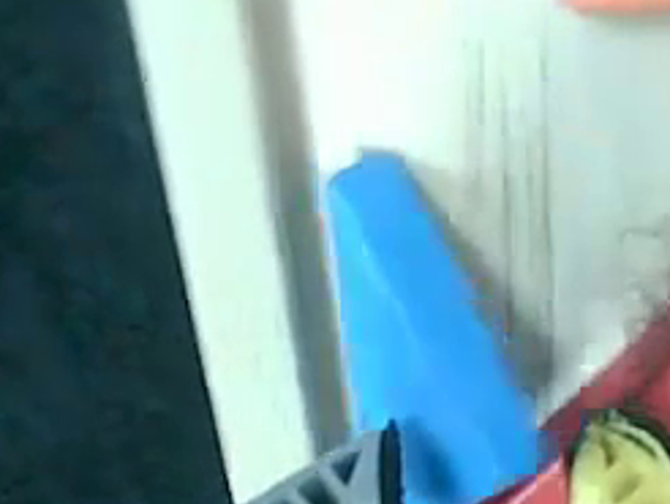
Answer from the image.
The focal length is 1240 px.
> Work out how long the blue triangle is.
I'd guess 35 millimetres.
